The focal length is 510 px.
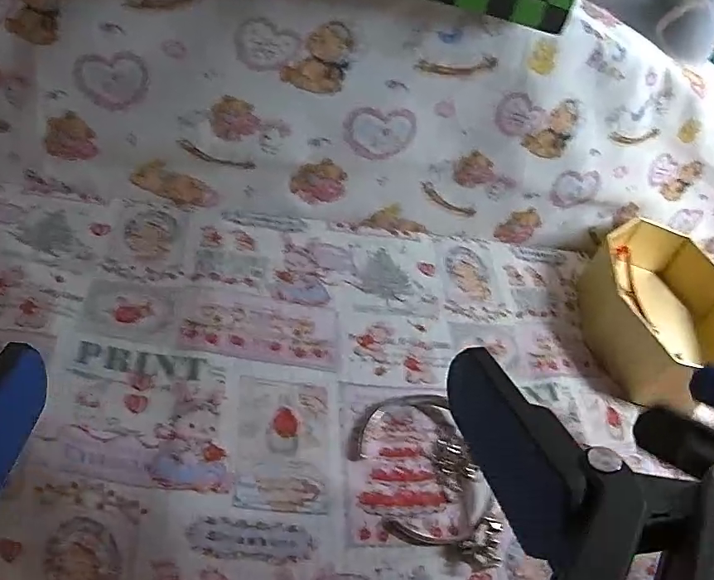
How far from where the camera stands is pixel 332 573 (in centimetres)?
16.5

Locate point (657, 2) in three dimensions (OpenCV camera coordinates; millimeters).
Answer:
(189, -152, 227)

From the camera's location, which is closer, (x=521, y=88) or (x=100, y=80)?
(x=100, y=80)

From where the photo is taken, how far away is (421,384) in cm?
23.1

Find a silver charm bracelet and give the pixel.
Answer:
(420, 473)

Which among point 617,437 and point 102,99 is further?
point 617,437

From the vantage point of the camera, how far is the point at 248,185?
255 millimetres

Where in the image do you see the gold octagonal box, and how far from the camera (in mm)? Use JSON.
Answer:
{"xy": [660, 316], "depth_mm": 306}

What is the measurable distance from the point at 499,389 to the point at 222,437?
0.392ft

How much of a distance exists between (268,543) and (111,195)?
193mm

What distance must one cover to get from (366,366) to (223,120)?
131 mm

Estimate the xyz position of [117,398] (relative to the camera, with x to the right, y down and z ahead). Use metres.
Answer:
(-0.090, 0.045, 0.179)

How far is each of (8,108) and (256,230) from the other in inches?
5.68

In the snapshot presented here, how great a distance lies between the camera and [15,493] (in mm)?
144

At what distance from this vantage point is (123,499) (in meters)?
0.157

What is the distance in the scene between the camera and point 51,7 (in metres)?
0.162

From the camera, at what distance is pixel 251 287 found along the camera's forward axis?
23.4 centimetres

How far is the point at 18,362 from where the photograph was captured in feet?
0.286

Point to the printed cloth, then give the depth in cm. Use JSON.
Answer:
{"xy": [163, 166], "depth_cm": 23.8}

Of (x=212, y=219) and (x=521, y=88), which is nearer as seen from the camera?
(x=521, y=88)
